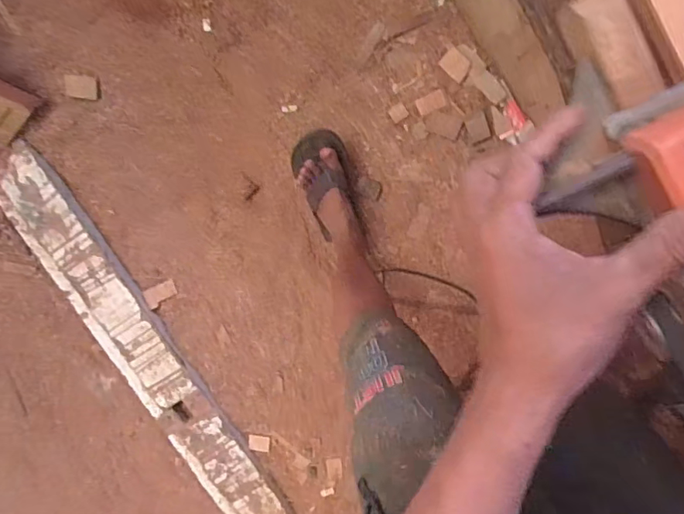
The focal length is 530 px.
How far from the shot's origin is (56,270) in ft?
4.128

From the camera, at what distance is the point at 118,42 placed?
46.85 inches

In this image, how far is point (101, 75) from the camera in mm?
1200

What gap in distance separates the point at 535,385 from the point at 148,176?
3.650ft

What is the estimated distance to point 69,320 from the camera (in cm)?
131.2

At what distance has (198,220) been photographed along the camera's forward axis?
3.914ft

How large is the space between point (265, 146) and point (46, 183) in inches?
20.55

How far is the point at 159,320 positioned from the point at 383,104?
708mm

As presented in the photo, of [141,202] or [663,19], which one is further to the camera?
[141,202]

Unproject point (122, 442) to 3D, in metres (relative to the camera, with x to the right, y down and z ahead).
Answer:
(-0.551, 0.466, 1.339)

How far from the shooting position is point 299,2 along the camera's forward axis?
1.157 meters

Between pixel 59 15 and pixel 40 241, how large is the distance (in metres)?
0.516

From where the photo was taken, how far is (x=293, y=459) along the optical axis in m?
1.255

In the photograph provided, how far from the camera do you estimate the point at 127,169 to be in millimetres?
1209

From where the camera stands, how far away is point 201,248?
120.9 cm

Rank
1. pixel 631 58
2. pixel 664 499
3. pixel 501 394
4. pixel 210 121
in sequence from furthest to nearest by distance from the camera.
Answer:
pixel 210 121
pixel 664 499
pixel 631 58
pixel 501 394

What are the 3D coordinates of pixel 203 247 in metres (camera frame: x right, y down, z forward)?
(-0.312, -0.022, 1.205)

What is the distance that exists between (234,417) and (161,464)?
0.921 feet

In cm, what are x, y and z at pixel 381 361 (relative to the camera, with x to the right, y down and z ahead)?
(4.6, 12.2, 62.2)

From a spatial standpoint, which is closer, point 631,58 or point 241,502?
point 631,58

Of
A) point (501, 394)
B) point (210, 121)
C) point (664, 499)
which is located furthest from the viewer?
point (210, 121)

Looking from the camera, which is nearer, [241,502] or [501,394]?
[501,394]

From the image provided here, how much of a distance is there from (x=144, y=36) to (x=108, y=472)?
1.061 metres
